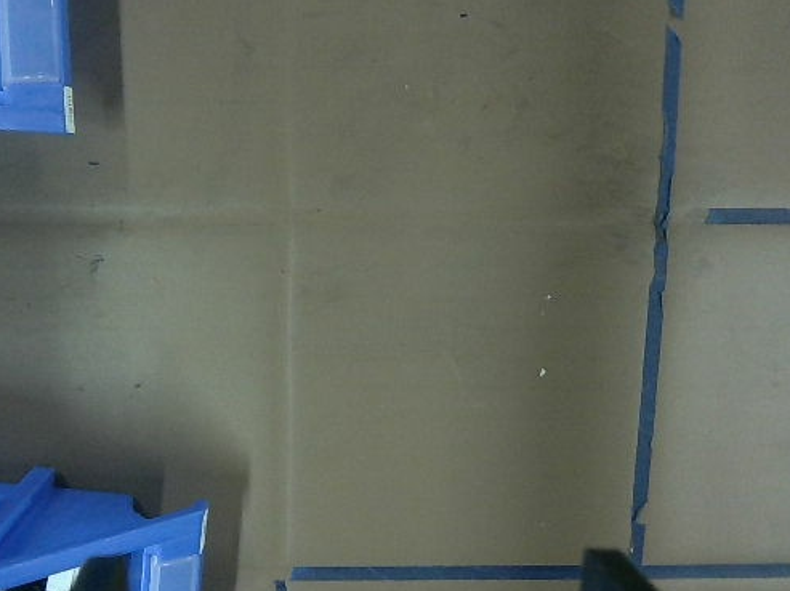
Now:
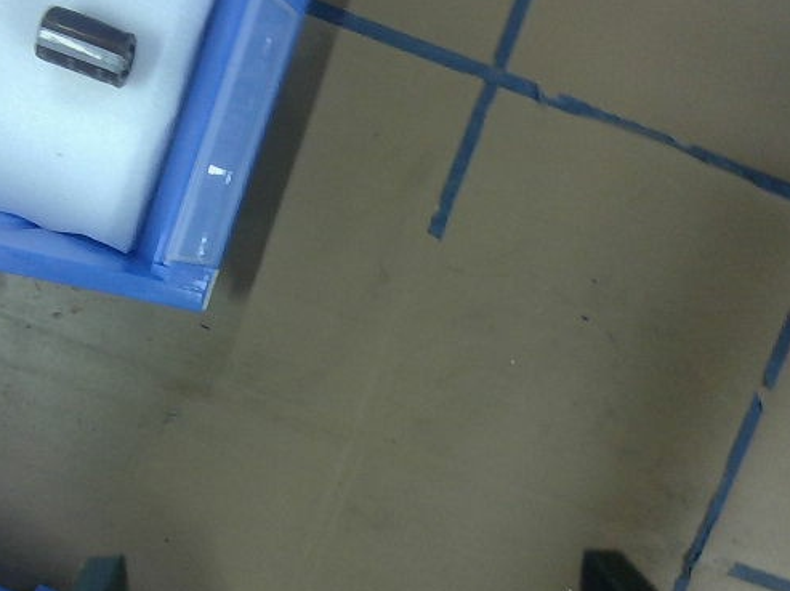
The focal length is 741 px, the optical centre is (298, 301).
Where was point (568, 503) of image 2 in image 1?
[515, 210]
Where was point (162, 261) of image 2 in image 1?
[1, 87]
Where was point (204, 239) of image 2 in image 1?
[38, 56]
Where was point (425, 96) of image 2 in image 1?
out of view
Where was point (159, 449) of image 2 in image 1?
[96, 298]
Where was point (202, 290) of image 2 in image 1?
[59, 111]
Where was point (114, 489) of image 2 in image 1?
[70, 352]
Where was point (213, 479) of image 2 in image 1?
[159, 309]
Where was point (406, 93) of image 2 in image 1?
out of view
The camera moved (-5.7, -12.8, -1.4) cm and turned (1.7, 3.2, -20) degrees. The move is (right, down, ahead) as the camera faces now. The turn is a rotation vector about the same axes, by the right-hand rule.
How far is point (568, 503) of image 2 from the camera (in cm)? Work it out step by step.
Match in image 1: (515, 210)
Lens distortion: small
With the camera's turn undone = (515, 210) rotated by (-1.7, -3.2, 20) degrees = (485, 304)
Parallax in y = 304 - 503 = -199 px
Pixels from centre = 304 - 301 = 3 px
Depth = (focal length * move down - pixels from centre * move ahead) / parallax = (741 * (-12.8) - 3 * (-1.4)) / (-199) = (-9484.8 - (-4.2)) / (-199) = -9480.6 / (-199) = 47.6 cm
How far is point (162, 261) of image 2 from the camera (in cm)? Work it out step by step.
Match in image 1: (1, 87)
Lens distortion: small
With the camera's turn undone = (1, 87) rotated by (-1.7, -3.2, 20) degrees = (45, 10)
Parallax in y = 10 - 261 = -251 px
Pixels from centre = 10 - 301 = -291 px
Depth = (focal length * move down - pixels from centre * move ahead) / parallax = (741 * (-12.8) - (-291) * (-1.4)) / (-251) = (-9484.8 - 407.4) / (-251) = -9892.2 / (-251) = 39.4 cm
